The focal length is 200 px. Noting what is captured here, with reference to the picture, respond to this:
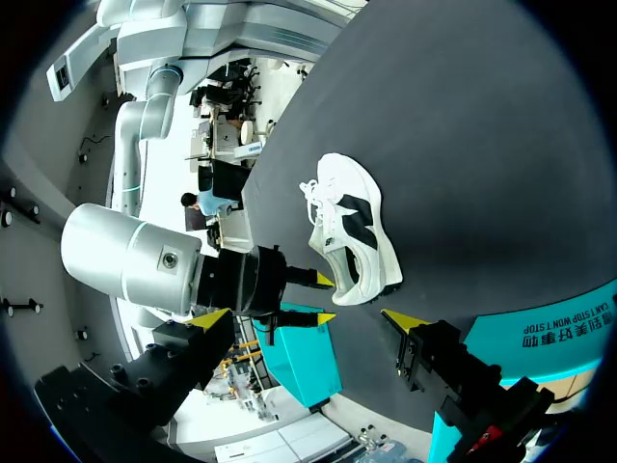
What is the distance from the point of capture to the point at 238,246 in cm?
313.2

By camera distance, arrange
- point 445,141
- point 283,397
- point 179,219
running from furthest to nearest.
point 179,219, point 283,397, point 445,141

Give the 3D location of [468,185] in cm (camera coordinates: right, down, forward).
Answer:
(21.6, -6.8, 20.3)

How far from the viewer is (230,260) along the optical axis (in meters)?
0.216

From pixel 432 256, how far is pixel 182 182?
3698mm

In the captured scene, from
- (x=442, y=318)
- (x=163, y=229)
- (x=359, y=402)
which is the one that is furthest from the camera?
(x=359, y=402)

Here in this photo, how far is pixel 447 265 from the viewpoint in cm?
24.6

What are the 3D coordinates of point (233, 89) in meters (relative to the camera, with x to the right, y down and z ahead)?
(-1.346, -2.712, 2.856)

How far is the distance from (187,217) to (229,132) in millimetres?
1641

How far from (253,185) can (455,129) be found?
2.985ft

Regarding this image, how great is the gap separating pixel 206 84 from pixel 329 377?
14.587 feet

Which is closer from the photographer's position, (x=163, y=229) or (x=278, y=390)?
(x=163, y=229)

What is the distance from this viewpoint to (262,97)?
2753 mm

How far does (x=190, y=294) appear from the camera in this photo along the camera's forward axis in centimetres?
17.9

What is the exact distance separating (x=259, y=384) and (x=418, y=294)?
3.186 m

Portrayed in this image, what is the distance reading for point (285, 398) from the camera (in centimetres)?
227.5

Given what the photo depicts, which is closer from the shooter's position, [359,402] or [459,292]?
[459,292]

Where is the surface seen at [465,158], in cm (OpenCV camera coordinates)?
(21.4, -10.5, 19.8)

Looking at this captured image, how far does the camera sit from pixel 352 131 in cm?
37.1

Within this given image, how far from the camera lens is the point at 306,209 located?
0.567 m

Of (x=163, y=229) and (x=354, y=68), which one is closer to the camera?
(x=163, y=229)

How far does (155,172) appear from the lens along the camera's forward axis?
2.743 metres

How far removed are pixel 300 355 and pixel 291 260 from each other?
31.8 centimetres
